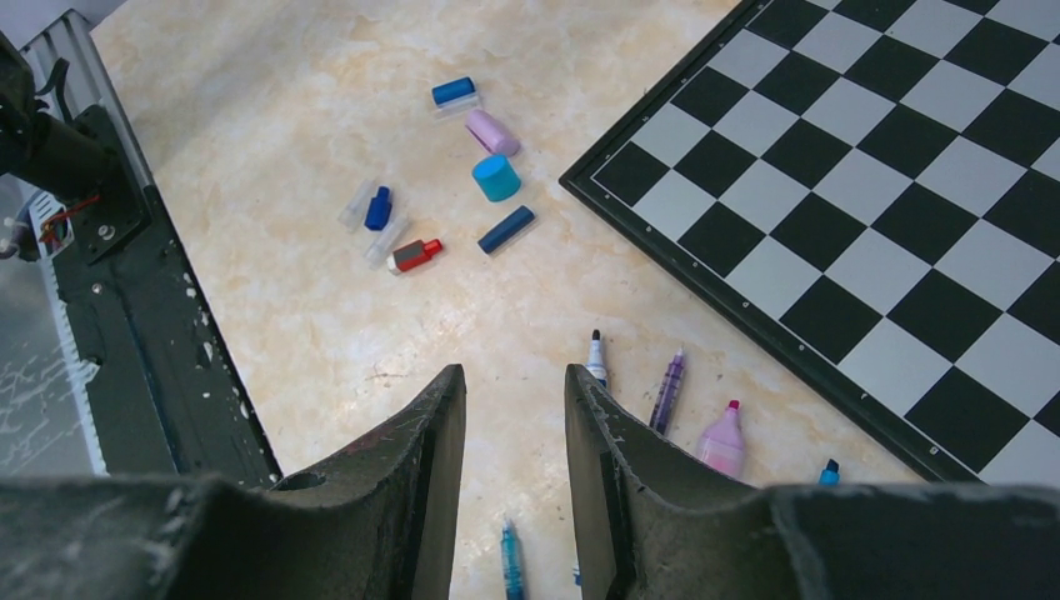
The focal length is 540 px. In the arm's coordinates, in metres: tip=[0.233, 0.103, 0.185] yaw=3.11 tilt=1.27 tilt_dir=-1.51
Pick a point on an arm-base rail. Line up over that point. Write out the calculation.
Arm-base rail: pixel (138, 325)
Going straight down, the gripper lands at: (603, 453)
Gap right in the picture ≈ -0.382 m
Gap up in the picture ≈ 0.113 m
Picture right, in the arm's axes = (cos(yaw), sin(yaw)) = (cos(3.11), sin(3.11)) = (-1.000, 0.032)
Picture up, in the arm's axes = (-sin(yaw), cos(yaw)) = (-0.032, -1.000)
Move = gap right * picture right + gap up * picture up = -0.382 * (-1.000, 0.032) + 0.113 * (-0.032, -1.000) = (0.378, -0.125) m
Target = tip + move = (0.233, 0.103) + (0.378, -0.125) = (0.611, -0.022) m
Length of the move = sqrt(0.378^2 + (-0.125)^2) = 0.398 m
Lined up before the move (within 0.02 m)? 0.398 >= 0.02, so no
